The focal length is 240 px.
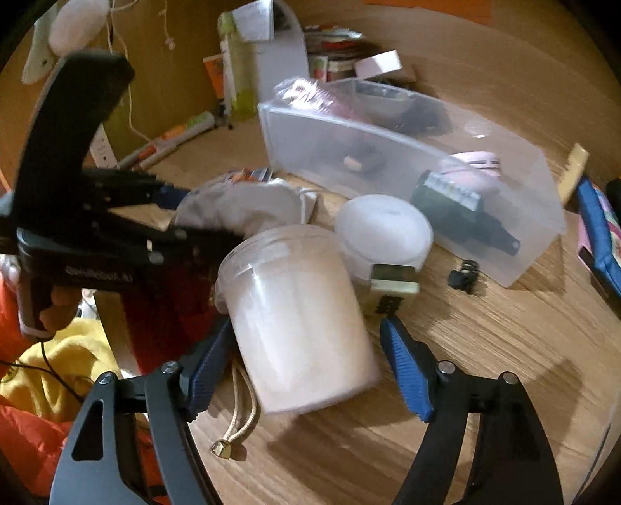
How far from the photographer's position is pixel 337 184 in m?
0.200

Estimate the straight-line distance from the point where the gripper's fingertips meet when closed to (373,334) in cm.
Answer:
3.8

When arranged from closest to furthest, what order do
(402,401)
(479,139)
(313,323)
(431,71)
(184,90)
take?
(313,323) < (402,401) < (479,139) < (431,71) < (184,90)

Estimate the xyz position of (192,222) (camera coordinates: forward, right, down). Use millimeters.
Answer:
(119, -62, -20)

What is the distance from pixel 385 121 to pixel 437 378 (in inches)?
12.11

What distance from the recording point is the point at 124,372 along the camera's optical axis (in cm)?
11.8

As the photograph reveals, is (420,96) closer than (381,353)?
No

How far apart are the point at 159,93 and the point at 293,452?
1.669 feet

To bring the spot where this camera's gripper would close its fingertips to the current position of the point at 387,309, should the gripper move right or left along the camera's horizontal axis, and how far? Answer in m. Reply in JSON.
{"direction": "right", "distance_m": 0.044}

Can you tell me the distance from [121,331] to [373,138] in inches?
9.14

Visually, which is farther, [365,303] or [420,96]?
[420,96]

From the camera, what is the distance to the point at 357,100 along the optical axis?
26.8cm

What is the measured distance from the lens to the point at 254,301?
8.2 centimetres

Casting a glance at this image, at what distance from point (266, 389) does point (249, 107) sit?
435 millimetres

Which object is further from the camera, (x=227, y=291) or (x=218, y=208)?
(x=218, y=208)

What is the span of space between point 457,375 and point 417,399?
0.66 inches

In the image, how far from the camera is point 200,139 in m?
0.335

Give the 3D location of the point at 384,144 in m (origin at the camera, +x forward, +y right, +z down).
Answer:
(0.140, 0.051, -0.075)

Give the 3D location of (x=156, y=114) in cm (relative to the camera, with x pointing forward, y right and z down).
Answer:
(31.4, -27.2, -26.1)

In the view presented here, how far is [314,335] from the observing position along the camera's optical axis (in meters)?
0.076

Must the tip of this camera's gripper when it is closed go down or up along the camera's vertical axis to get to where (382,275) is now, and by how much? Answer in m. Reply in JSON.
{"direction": "up", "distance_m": 0.028}

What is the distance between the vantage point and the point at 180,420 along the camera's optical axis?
47 mm

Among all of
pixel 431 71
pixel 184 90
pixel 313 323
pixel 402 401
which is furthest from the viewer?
pixel 184 90

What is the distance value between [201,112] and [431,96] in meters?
0.426

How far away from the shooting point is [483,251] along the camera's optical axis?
0.136 metres

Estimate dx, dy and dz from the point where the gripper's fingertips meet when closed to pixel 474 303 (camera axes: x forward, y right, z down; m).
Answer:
(0.005, 0.115, -0.005)

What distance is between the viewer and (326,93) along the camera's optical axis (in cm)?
15.8
